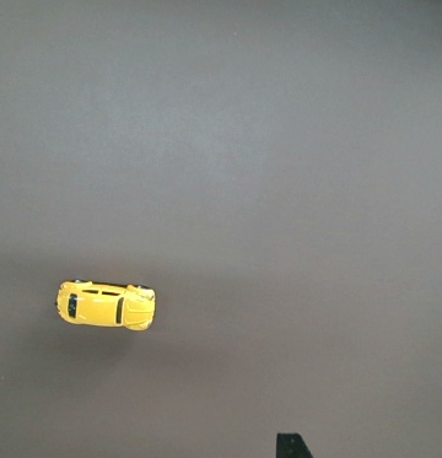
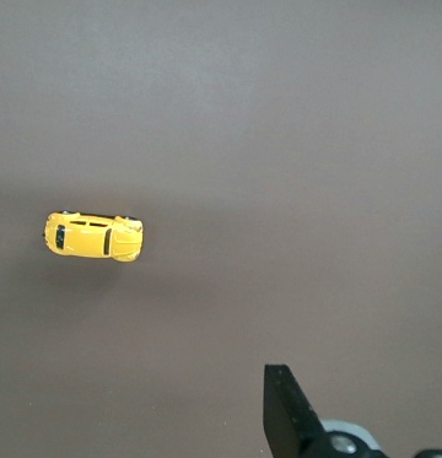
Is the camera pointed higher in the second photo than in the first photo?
no
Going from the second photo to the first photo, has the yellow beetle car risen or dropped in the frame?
dropped
